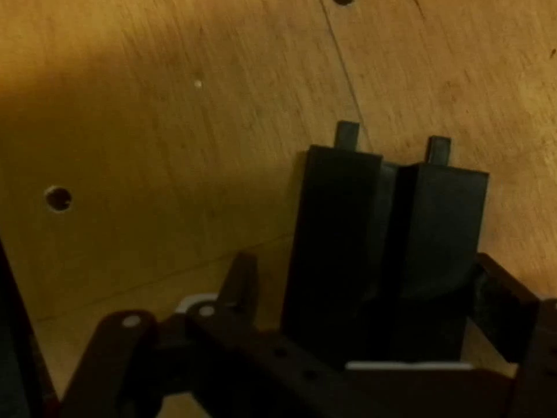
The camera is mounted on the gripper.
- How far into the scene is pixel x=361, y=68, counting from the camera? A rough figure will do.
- 163 millimetres
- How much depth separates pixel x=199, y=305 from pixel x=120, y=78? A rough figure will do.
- 45 millimetres
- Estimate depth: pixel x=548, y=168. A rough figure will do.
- 165 millimetres
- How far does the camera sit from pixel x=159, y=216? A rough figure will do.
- 161 millimetres
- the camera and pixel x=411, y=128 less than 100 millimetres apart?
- no
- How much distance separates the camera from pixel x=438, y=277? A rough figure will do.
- 150 millimetres
